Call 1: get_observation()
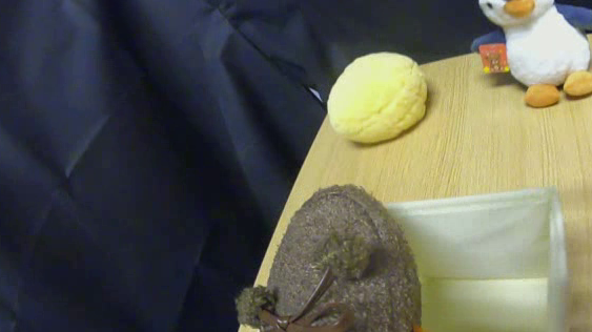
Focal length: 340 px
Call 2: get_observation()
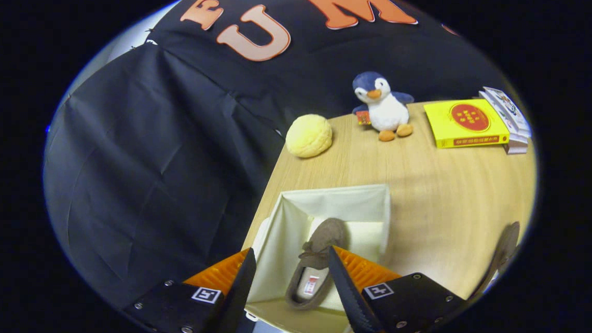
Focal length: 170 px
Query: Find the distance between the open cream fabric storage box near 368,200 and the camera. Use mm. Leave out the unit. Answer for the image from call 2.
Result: 237
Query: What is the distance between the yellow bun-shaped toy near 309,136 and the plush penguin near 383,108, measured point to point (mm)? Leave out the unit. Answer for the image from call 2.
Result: 233
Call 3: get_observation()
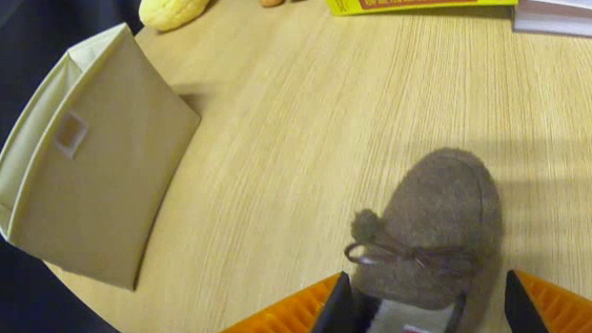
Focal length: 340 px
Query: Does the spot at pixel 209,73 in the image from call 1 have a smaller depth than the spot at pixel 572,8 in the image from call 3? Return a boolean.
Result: False
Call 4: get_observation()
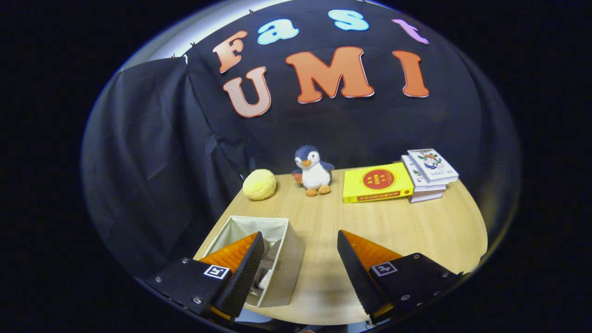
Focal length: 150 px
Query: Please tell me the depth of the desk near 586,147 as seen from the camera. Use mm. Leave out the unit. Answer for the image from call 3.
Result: 218
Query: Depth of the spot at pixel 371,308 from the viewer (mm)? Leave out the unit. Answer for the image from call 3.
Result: 156
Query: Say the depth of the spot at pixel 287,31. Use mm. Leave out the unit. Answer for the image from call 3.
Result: 474
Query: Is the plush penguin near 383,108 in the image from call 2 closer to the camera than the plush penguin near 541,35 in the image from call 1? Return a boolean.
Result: False
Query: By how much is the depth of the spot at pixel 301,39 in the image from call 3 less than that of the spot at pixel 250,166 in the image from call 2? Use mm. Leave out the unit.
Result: 548
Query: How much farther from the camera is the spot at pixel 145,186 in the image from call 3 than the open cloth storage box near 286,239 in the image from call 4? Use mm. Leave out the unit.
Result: 80
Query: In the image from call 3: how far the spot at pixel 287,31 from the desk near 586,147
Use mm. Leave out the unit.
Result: 424
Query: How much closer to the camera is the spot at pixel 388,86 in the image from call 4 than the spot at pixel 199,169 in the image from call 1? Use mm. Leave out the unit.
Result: 420
